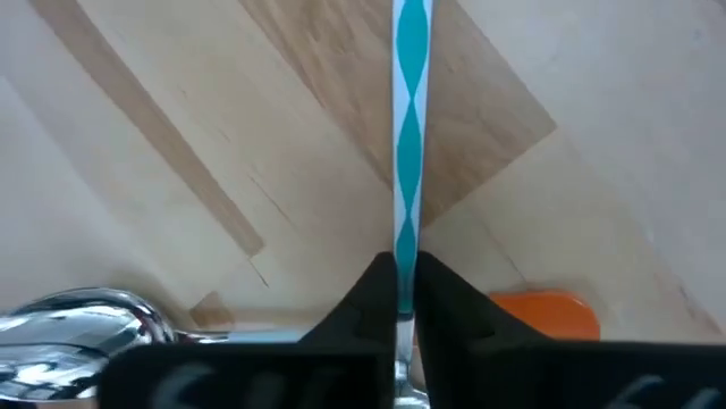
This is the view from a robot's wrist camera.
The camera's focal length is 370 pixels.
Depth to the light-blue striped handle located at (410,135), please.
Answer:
0.10 meters
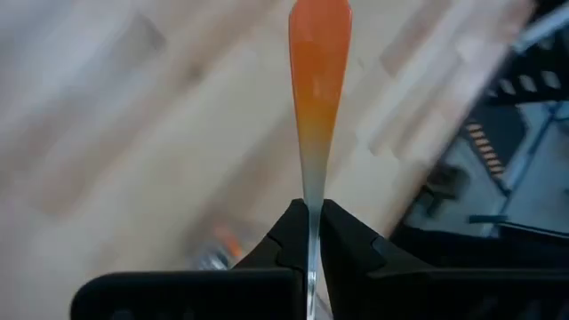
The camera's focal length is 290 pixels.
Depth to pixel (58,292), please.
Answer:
0.26 meters
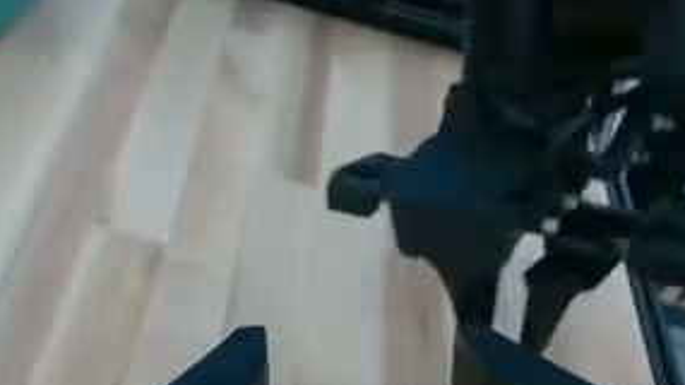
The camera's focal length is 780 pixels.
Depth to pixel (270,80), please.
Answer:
0.60 meters
